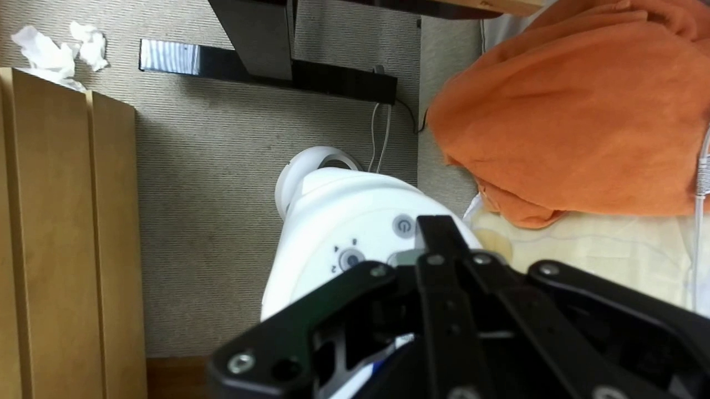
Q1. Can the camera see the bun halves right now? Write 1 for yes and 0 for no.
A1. 0

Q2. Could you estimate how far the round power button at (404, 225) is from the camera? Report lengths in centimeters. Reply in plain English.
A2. The camera is separated from the round power button at (404, 225) by 20.4 cm.

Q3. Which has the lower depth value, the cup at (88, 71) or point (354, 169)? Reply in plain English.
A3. The camera can't see the cup from here.

